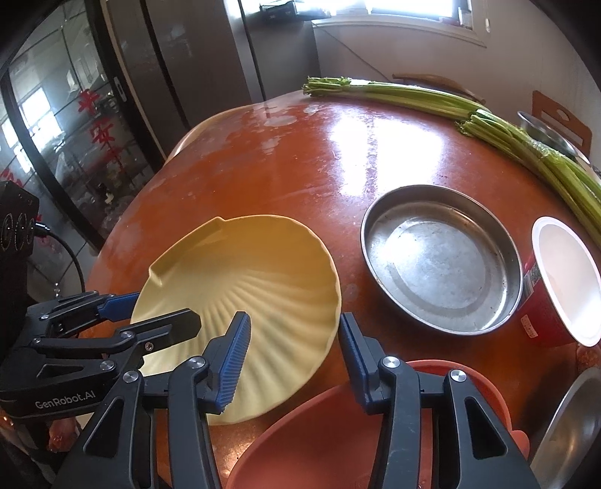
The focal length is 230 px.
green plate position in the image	Not in view.
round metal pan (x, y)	column 440, row 263
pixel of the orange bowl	column 319, row 444
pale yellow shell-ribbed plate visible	Yes.
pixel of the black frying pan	Black frying pan not found.
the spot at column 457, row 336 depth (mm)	102
